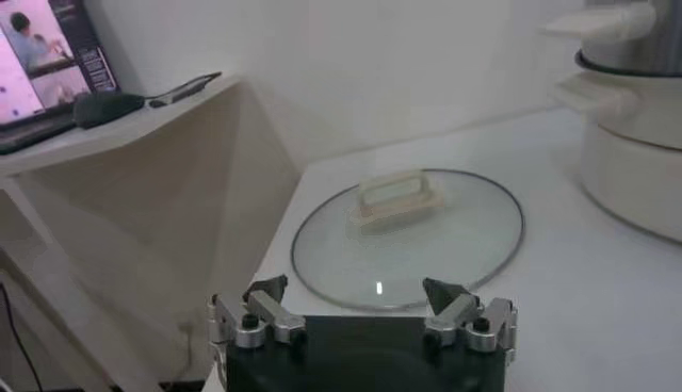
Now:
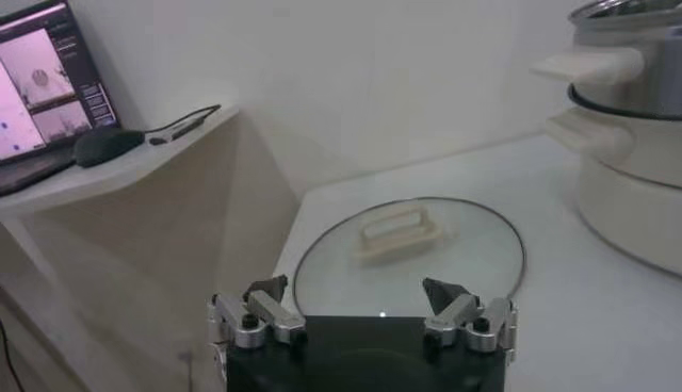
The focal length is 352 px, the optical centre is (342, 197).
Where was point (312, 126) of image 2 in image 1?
[314, 97]
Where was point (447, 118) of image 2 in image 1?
[450, 92]
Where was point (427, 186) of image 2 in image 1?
[429, 159]
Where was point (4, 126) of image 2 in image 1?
[3, 90]
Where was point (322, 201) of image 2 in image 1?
[322, 173]
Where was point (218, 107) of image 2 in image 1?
[220, 74]
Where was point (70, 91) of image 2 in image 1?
[69, 55]
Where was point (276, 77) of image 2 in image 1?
[279, 45]
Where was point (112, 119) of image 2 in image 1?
[112, 86]
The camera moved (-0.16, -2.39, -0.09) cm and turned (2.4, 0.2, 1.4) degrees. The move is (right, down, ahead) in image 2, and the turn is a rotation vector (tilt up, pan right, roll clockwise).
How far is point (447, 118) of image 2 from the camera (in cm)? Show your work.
Same point in image 1: (450, 92)
Lens distortion: small
With the camera's turn undone = (450, 92) rotated by (-2.4, -0.2, -1.4) degrees = (445, 105)
Parallax in y = 105 - 118 = -13 px
Pixels from centre = 105 - 197 = -92 px
Depth = (focal length * move down - pixels from centre * move ahead) / parallax = (352 * (-2.39) - (-92) * (-0.09)) / (-13) = (-841.28 - 8.28) / (-13) = -849.56 / (-13) = 65.4 cm
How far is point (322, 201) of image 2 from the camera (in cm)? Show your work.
Same point in image 1: (322, 173)
Lens distortion: small
With the camera's turn undone = (322, 173) rotated by (-2.4, -0.2, -1.4) degrees = (320, 188)
Parallax in y = 188 - 201 = -13 px
Pixels from centre = 188 - 197 = -9 px
Depth = (focal length * move down - pixels from centre * move ahead) / parallax = (352 * (-2.39) - (-9) * (-0.09)) / (-13) = (-841.28 - 0.81) / (-13) = -842.09 / (-13) = 64.8 cm
